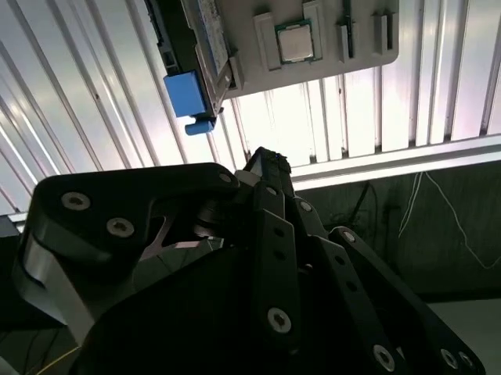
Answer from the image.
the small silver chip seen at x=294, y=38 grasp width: 0.031 metres
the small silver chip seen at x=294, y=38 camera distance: 0.304 metres
